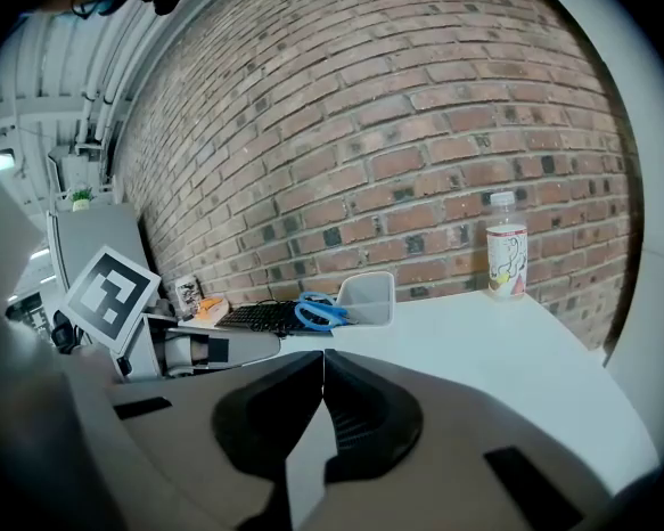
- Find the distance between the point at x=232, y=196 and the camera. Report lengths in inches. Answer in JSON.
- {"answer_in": 17.9}
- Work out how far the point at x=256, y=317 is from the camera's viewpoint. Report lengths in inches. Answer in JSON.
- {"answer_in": 17.0}
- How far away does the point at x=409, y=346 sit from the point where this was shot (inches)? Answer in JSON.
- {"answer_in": 9.1}
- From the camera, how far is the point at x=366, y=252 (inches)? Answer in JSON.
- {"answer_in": 15.0}
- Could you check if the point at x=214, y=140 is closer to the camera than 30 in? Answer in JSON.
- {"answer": true}
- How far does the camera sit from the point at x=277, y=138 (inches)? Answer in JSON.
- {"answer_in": 14.3}
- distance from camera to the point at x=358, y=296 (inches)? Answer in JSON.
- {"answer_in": 12.8}
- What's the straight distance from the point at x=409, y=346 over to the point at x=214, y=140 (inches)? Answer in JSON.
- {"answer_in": 29.5}
